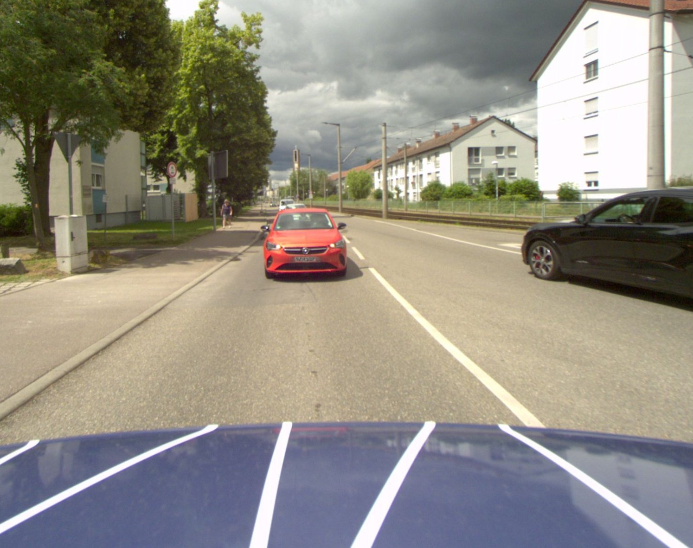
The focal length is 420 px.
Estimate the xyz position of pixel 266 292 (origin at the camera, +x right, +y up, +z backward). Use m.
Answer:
(-1.59, -0.33, -8.21)

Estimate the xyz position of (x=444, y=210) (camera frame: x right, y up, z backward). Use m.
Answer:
(8.40, 5.81, -38.77)

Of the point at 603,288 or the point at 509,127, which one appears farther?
the point at 509,127

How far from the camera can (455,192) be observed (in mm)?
43207

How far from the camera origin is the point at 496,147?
55540 mm

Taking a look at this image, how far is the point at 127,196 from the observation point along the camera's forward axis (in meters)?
24.8

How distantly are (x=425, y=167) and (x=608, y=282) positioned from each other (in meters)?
60.9

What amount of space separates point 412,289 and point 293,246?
247cm

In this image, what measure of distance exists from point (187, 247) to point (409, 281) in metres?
9.34

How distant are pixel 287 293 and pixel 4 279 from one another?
566 cm

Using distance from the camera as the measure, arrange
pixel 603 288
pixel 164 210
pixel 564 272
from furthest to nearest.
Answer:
pixel 164 210 > pixel 564 272 > pixel 603 288

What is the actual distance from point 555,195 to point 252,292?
3644 centimetres

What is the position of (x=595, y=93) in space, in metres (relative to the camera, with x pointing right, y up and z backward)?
(18.07, 13.41, -32.27)

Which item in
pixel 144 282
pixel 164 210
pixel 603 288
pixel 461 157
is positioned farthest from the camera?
pixel 461 157

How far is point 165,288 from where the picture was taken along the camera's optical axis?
321 inches

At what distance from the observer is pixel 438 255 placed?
1252cm

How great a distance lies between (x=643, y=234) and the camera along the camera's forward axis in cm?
651

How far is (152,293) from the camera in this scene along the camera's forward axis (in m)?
7.74

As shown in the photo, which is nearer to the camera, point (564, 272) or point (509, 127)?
point (564, 272)

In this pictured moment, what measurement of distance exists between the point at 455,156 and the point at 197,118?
119 ft

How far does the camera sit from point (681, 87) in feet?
87.4

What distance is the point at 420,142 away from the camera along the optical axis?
250 ft

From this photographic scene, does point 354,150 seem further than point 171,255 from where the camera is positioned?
Yes
